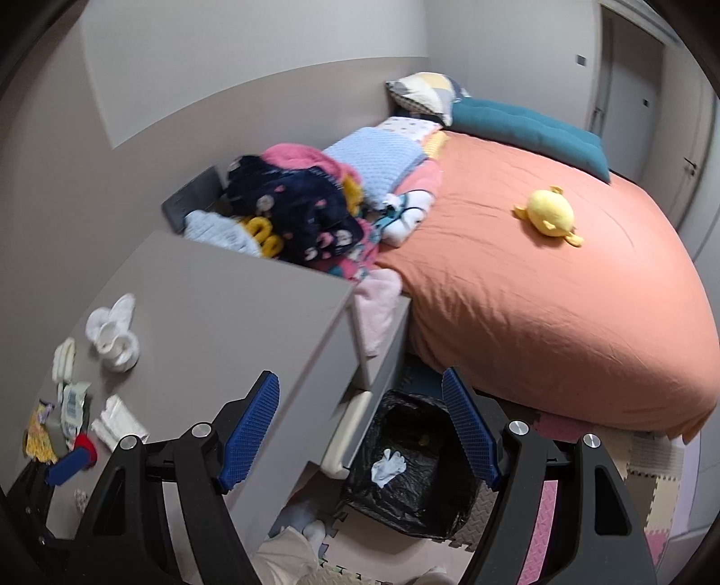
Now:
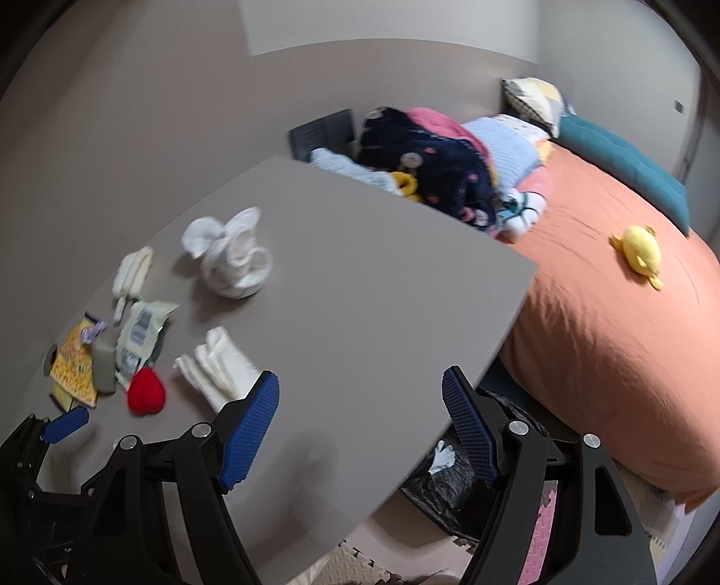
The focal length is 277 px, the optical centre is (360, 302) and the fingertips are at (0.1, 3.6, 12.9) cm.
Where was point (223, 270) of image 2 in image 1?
[102, 355]
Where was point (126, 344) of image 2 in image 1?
[65, 418]
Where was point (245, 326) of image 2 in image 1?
[135, 391]
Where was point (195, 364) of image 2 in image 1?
[103, 425]
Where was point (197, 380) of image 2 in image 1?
[104, 436]
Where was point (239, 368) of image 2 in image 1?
[126, 423]
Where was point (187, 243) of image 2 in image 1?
[89, 333]
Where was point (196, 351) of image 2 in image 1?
[101, 415]
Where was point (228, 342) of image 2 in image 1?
[120, 405]
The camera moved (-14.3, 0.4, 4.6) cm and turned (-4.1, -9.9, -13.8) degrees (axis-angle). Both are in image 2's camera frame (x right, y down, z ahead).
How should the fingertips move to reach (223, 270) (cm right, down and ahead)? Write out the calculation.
In image 1: (102, 355)
Lens distortion: too large to triangulate
Depth by eye ~ 21.3 cm
Right of the camera ~ -11.6 cm
Down from the camera ~ -2.7 cm
From the fingertips = (right, down, depth) - fingertips = (-11.6, -2.7, 21.3) - (0.1, 3.6, 12.9) = (-11.7, -6.3, 8.4) cm
Would closing now pinch that exact spot? no
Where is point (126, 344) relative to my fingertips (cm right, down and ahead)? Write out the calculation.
In image 1: (65, 418)
Lens distortion: too large to triangulate
Depth by eye ~ 20.5 cm
Right of the camera ~ -24.0 cm
Down from the camera ~ 4.3 cm
From the fingertips = (right, down, depth) - fingertips = (-24.0, 4.3, 20.5) - (0.1, 3.6, 12.9) = (-24.1, 0.7, 7.6) cm
Would closing now pinch that exact spot? no
